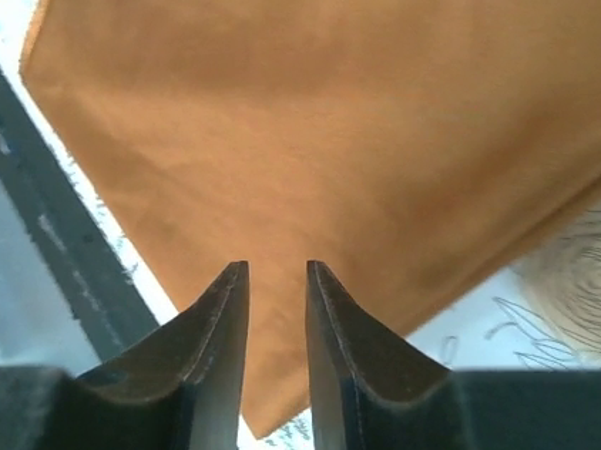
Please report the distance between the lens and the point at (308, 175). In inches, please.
7.7 inches
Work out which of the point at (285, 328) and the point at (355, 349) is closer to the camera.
the point at (355, 349)
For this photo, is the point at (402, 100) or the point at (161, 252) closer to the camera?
the point at (402, 100)
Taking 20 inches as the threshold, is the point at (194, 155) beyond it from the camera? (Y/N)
N
